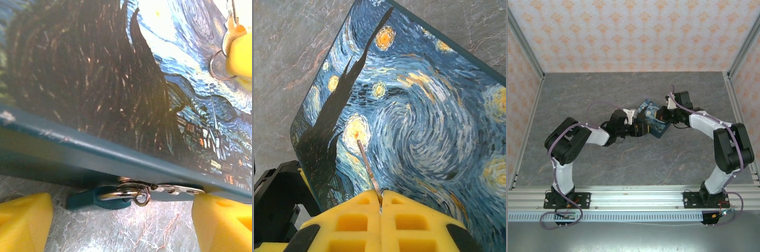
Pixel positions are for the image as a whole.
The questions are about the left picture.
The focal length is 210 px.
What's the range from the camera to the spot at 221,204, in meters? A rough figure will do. 0.08 m
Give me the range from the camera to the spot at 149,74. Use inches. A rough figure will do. 3 in
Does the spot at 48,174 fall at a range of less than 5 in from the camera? Yes
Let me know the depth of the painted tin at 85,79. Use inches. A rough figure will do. 2 in
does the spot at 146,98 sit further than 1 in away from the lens Yes
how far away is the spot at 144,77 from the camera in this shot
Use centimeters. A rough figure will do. 7 cm
